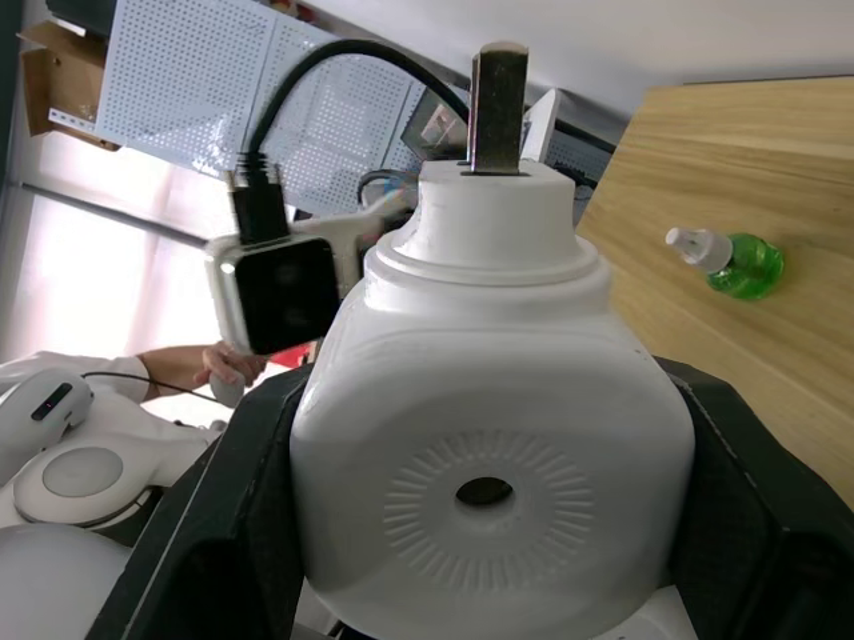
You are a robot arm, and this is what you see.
If the photo were flipped vertically, which side would the white cap located at <707, 250> be on, right or left? right
Compared with the left side of the image, does the right side show less or more of the white cap located at <707, 250>? more
